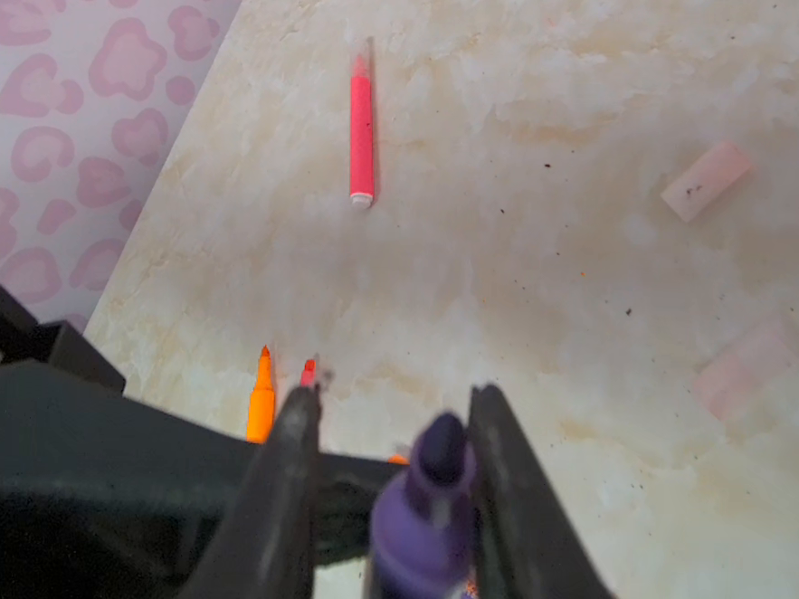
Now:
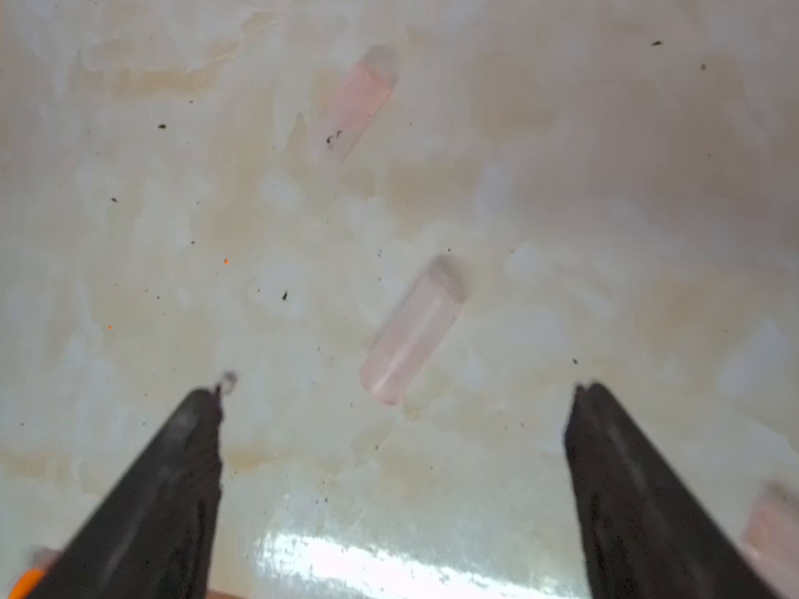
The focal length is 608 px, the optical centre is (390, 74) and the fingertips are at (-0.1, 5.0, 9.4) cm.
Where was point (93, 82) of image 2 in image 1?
[501, 127]
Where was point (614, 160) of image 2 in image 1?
out of view
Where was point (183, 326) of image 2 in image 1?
[540, 314]
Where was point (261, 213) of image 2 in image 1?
[618, 243]
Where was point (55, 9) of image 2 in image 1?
[482, 75]
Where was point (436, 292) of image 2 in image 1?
[772, 342]
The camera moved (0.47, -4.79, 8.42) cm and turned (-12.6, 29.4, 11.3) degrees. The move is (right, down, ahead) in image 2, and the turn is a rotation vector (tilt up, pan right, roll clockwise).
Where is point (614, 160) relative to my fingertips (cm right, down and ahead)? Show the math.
Match in image 1: out of view, so can't triangulate
Estimated depth ~ 18.9 cm
Right of the camera ~ 7.0 cm
Down from the camera ~ 2.5 cm
From the fingertips = (right, down, depth) - fingertips = (7.0, 2.5, 18.9) - (-0.1, 5.0, 9.4) = (7.1, -2.5, 9.5) cm
Between the fingers? no
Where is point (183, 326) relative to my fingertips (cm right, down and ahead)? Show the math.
Match in image 1: (540, 314)
Lens distortion: small
With the camera's turn undone = (540, 314) rotated by (12.6, -29.4, -11.3) degrees = (251, 166)
Disparity in y = 166 - 326 = -160 px
Pixels from centre = 166 - 74 = 92 px
Depth = (focal length * move down - pixels from centre * move ahead) / disparity = (608 * (-4.79) - 92 * 8.42) / (-160) = (-2912.32 - 774.64) / (-160) = -3686.96 / (-160) = 23.0 cm
Right of the camera ~ -7.8 cm
Down from the camera ~ 8.9 cm
From the fingertips = (right, down, depth) - fingertips = (-7.8, 8.9, 23.0) - (-0.1, 5.0, 9.4) = (-7.7, 3.9, 13.6) cm
Between the fingers? no
